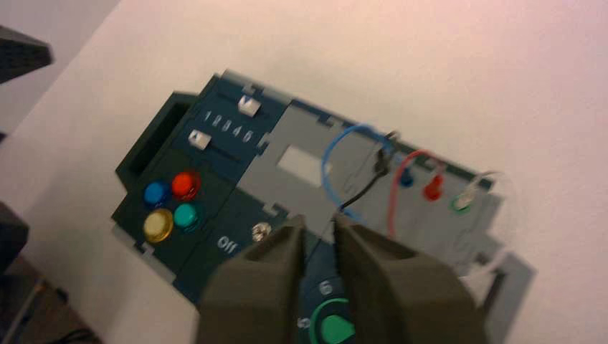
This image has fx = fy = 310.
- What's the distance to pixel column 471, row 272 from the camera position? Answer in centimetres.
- about 22.3 cm
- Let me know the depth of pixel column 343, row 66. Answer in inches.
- about 16.7 in
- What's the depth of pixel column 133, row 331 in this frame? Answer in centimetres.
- about 36.6 cm
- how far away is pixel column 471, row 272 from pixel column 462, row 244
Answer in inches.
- about 0.8 in
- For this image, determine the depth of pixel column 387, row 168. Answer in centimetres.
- about 26.3 cm
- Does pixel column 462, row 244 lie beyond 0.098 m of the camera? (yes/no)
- yes
